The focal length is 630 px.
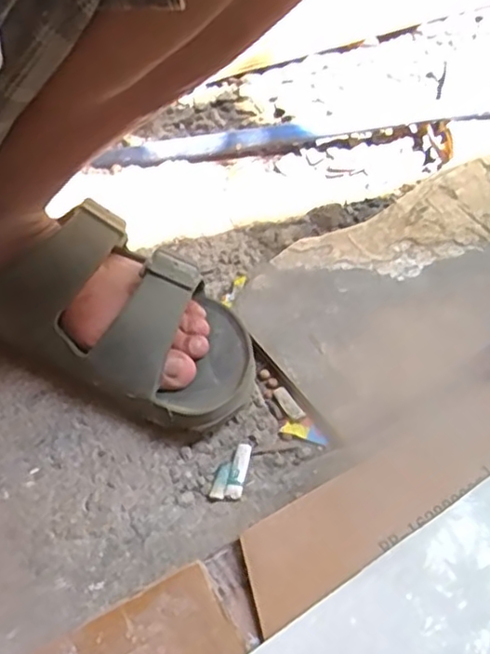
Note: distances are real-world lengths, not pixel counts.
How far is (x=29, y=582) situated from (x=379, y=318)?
0.316m

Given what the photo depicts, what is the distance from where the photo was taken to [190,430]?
0.444m

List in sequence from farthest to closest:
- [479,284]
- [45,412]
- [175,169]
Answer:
[175,169] → [479,284] → [45,412]

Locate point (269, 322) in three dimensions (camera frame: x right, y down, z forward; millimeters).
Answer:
(20, -3, 507)

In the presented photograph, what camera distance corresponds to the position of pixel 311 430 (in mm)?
447

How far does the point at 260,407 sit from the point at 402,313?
0.481 ft

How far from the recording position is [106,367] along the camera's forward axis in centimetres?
43.6

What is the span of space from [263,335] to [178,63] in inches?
8.73

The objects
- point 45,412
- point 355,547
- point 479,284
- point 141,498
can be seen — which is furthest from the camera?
point 479,284

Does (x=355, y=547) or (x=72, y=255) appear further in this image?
(x=72, y=255)

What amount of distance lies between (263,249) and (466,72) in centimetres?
39.7

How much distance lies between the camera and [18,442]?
1.468 ft

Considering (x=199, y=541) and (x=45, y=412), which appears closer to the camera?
(x=199, y=541)

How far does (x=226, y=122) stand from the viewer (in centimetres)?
73.7

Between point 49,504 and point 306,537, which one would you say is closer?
point 306,537

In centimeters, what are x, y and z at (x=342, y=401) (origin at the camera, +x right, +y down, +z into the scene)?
(7.2, 5.5, 45.7)

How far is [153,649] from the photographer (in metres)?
0.338

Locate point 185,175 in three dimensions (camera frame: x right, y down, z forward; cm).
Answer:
(-5.7, -14.8, 64.1)

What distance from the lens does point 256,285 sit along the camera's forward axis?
0.534m

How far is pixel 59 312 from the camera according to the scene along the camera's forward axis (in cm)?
44.5

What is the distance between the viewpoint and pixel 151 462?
1.416 ft

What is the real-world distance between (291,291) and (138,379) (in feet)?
0.522

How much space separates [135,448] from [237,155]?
0.352 m
